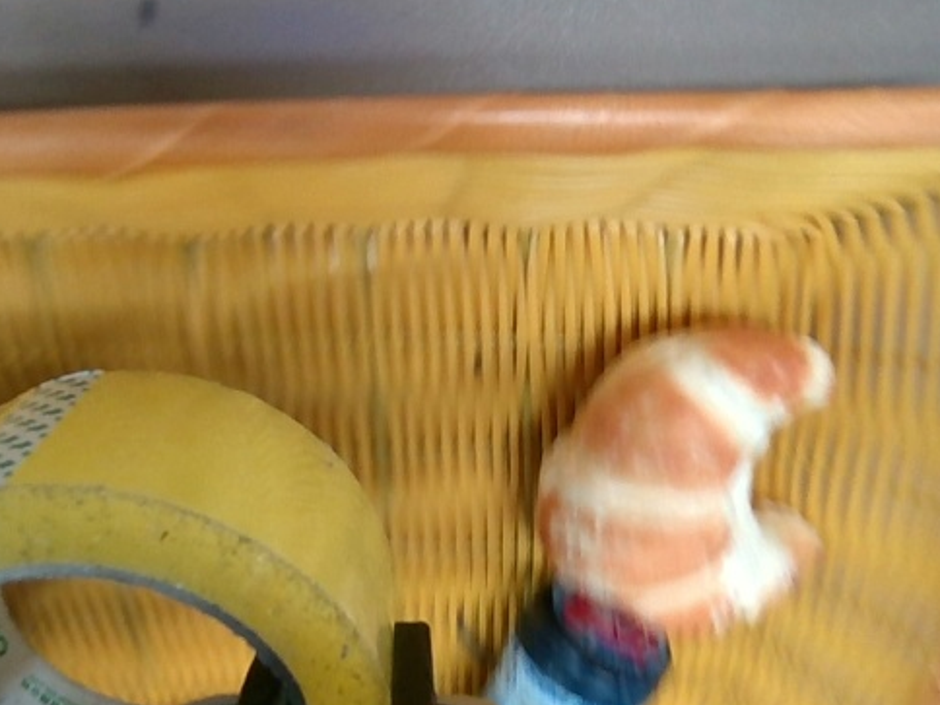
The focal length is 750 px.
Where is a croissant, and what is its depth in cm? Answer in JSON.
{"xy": [651, 527], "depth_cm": 19.3}
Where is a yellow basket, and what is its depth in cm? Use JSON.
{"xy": [418, 274], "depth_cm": 20.4}
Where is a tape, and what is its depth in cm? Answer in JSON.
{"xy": [171, 484], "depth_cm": 12.1}
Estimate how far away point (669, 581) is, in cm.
20.0
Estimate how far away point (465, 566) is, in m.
0.252
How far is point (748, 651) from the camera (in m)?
0.267
